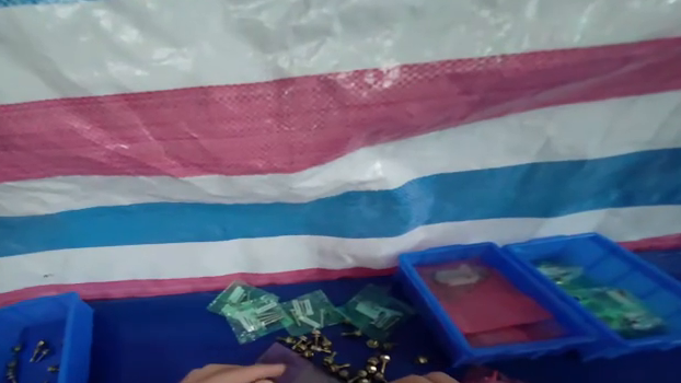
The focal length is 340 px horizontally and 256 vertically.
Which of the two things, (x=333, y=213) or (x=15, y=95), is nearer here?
(x=15, y=95)

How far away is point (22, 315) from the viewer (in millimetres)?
279

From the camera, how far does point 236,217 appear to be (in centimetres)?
34.1

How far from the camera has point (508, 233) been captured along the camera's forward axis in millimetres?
417

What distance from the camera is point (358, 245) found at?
369 mm

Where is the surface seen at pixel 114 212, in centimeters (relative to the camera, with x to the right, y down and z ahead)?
(-21.8, 1.9, 30.8)

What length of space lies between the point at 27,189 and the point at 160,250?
146 mm

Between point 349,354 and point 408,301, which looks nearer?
point 349,354

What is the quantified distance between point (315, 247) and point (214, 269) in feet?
0.401

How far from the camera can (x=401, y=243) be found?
387 mm

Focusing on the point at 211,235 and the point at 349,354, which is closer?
the point at 349,354

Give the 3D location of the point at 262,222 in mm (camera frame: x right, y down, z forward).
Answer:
(-77, 37, 350)

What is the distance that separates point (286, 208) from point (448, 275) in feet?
0.609

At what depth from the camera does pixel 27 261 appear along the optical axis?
331 millimetres

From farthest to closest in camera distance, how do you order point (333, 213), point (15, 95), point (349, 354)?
point (333, 213) > point (349, 354) > point (15, 95)

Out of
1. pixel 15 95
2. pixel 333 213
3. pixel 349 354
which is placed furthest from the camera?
pixel 333 213

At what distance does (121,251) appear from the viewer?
1.145 ft

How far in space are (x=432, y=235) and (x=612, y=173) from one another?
6.11 inches

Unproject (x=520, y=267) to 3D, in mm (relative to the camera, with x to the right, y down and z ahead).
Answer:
(166, 96, 358)

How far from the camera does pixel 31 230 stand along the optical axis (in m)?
0.302

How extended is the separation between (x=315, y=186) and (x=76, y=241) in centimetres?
27.2

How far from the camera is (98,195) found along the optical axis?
0.925 ft

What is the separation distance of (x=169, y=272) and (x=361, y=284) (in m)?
0.226
